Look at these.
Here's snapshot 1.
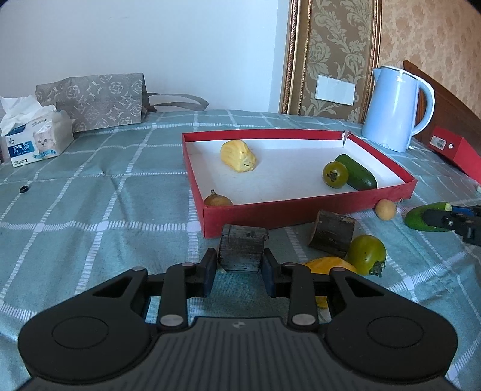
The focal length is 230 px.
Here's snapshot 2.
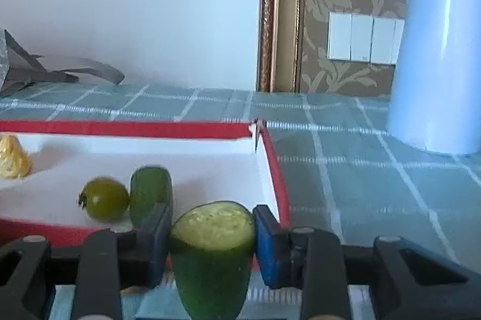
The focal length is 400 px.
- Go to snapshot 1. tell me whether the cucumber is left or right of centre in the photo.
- right
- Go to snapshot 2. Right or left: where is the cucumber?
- left
